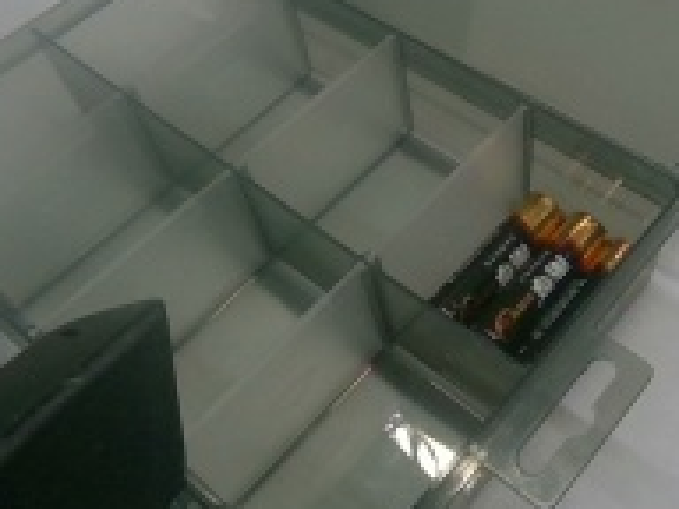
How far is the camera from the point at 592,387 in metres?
0.170

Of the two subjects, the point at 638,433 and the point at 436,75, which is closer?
the point at 638,433

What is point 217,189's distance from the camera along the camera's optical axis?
210mm

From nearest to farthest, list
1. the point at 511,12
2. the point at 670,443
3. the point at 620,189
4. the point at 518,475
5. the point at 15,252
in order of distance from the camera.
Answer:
the point at 518,475 → the point at 670,443 → the point at 620,189 → the point at 15,252 → the point at 511,12

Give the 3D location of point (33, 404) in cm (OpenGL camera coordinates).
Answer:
(-2.6, -1.3, -7.1)

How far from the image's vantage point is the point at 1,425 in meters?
0.068

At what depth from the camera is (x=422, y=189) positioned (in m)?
0.249

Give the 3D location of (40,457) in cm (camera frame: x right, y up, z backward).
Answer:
(-2.5, -1.7, -6.9)

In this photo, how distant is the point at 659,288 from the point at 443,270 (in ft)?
0.208

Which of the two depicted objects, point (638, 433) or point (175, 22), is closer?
point (638, 433)

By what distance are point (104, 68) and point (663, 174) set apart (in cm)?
18.9

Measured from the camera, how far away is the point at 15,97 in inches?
10.46

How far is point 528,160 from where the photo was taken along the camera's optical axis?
0.221 m

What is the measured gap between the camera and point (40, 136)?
278 millimetres

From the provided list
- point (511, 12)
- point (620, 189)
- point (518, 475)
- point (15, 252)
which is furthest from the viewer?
point (511, 12)

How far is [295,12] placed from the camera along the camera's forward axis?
0.268 meters

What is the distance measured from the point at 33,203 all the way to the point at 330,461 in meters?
0.112

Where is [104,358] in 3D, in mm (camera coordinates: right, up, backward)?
(-23, -10, -81)

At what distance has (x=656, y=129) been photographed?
0.241 m

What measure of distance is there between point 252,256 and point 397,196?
50 millimetres

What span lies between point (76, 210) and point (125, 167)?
19 mm

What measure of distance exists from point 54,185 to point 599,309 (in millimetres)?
158

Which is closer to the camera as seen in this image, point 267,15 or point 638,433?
point 638,433
